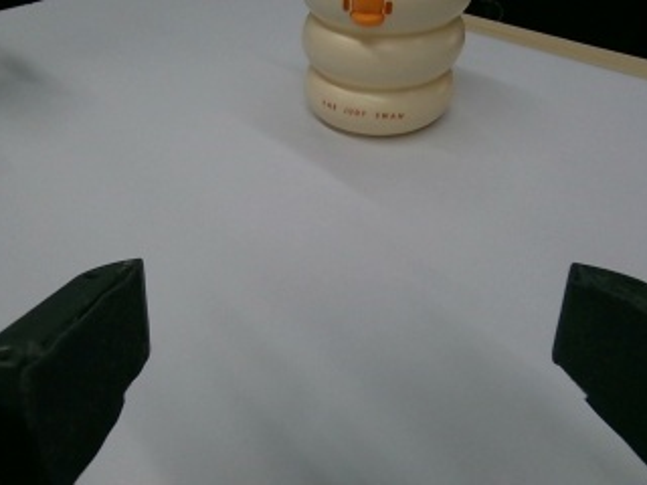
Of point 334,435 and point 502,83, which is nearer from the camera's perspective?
point 334,435

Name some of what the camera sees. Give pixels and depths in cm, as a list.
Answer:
- holder (385, 65): 25.2 cm

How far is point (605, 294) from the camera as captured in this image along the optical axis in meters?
0.08

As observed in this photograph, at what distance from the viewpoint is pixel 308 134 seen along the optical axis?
292 millimetres

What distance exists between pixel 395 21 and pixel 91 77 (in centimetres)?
27.0

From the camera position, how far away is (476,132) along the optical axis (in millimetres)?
286

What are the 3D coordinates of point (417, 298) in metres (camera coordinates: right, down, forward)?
(0.041, 0.025, 0.196)

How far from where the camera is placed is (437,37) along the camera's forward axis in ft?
0.82

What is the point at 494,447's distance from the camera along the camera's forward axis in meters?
0.15

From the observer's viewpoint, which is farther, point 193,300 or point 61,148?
point 61,148

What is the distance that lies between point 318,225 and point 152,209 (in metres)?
0.10

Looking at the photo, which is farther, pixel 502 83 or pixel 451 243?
pixel 502 83

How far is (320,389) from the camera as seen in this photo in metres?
0.17

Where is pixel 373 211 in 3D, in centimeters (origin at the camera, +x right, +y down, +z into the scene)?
(2.6, -1.7, 23.7)

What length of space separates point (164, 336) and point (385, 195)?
0.14 meters

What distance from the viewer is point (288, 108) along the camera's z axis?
317mm

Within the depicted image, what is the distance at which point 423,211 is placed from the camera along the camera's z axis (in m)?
0.24

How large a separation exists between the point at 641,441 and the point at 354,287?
0.13 m
